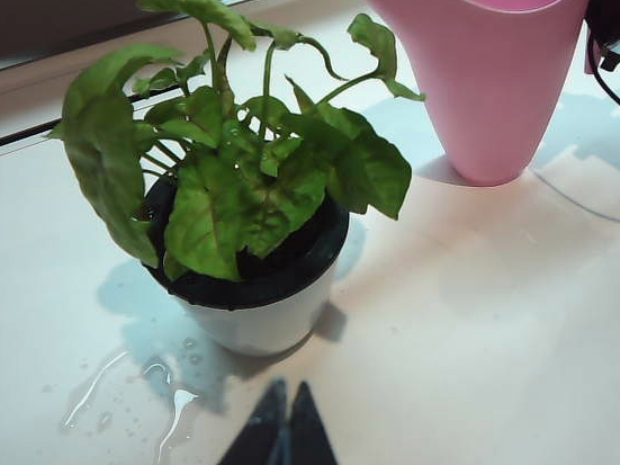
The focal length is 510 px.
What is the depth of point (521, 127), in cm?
44.3
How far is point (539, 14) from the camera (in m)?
0.347
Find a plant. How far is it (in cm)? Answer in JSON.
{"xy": [254, 166], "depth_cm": 24.2}
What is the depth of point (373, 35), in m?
0.275
